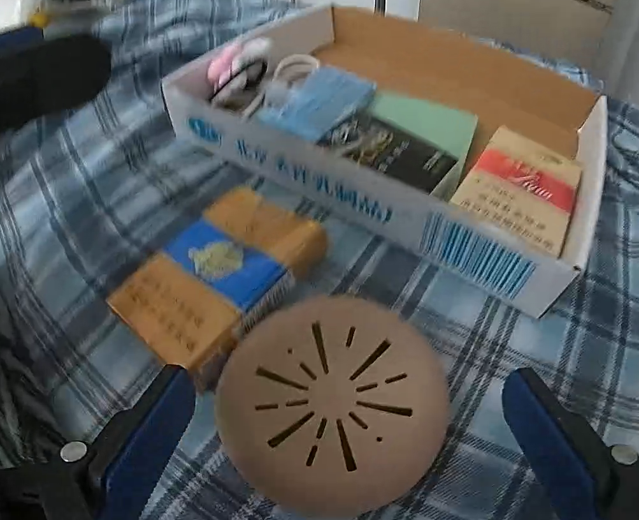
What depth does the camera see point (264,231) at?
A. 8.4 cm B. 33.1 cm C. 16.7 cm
C

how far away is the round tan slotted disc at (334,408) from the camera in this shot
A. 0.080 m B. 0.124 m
B

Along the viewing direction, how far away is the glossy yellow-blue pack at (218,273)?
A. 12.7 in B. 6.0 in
B

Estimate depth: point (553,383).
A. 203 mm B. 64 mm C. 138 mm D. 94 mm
C

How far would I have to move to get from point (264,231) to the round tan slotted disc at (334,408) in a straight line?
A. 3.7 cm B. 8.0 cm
B

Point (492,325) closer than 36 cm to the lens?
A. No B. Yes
B

